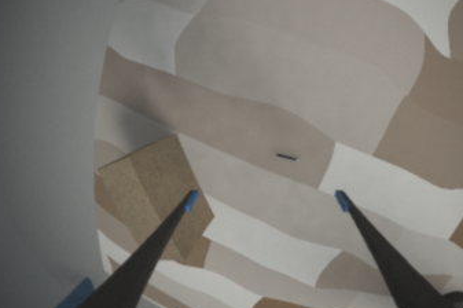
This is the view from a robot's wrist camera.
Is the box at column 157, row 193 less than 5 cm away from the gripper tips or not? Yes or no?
no
